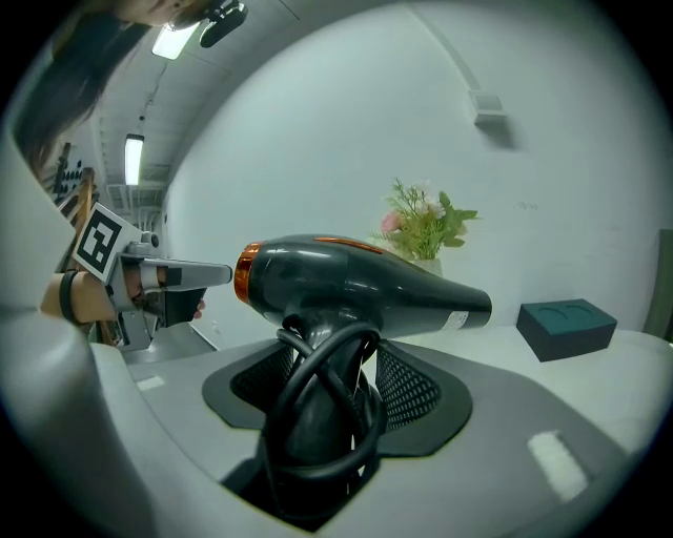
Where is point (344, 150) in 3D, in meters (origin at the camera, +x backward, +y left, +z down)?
(-0.418, -0.019, -0.340)

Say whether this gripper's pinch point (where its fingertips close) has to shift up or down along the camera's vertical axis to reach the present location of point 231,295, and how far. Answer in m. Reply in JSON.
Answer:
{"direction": "down", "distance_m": 0.139}

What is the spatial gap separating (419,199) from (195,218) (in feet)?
5.351

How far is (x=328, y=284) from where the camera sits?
0.336 feet

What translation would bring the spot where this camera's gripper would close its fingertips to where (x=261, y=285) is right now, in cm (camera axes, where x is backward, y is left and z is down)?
(-0.2, 4.9, -3.7)

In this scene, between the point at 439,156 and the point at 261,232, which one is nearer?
the point at 439,156

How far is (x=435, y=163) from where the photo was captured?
0.316m

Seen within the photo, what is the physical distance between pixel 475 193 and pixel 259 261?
453 millimetres

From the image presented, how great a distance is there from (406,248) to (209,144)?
1.520m

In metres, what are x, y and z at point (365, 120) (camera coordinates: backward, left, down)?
(-0.369, -0.081, -0.423)

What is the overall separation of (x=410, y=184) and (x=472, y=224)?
0.596 feet

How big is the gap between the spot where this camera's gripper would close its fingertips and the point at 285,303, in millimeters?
39

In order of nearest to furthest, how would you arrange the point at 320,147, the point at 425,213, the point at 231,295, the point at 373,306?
the point at 373,306
the point at 425,213
the point at 320,147
the point at 231,295

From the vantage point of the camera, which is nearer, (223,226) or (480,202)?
(480,202)

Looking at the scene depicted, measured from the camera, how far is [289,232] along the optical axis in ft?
1.848

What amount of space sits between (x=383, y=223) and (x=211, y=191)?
1174mm

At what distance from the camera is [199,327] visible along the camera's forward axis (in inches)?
57.35

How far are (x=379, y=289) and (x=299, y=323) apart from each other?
60 millimetres

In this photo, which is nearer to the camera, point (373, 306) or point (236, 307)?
point (373, 306)

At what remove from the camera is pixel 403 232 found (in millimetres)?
233

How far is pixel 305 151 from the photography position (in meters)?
0.478

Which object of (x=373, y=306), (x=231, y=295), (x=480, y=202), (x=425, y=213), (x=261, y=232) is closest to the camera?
(x=373, y=306)

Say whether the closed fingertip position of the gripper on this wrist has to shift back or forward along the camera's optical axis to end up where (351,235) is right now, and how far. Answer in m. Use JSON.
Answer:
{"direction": "forward", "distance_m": 0.349}

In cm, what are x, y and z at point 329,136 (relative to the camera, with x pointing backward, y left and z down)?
(-42.8, 2.7, -41.1)

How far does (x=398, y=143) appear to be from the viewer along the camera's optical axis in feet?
1.137

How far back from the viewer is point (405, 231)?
23.1 centimetres

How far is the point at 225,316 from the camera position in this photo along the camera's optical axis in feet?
3.111
